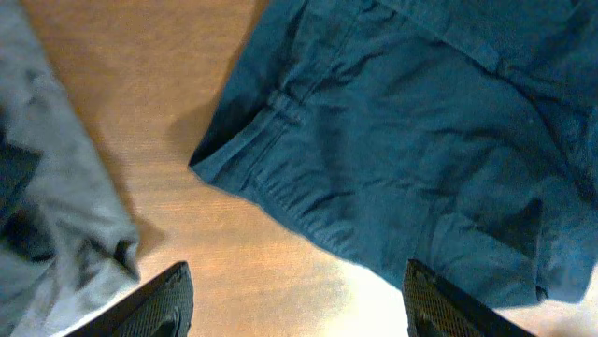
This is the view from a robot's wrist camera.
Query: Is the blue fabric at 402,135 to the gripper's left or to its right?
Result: Right
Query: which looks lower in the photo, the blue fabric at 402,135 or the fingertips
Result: The fingertips
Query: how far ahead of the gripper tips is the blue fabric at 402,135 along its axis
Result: 18.4 cm
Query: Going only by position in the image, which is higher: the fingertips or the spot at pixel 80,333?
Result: The fingertips
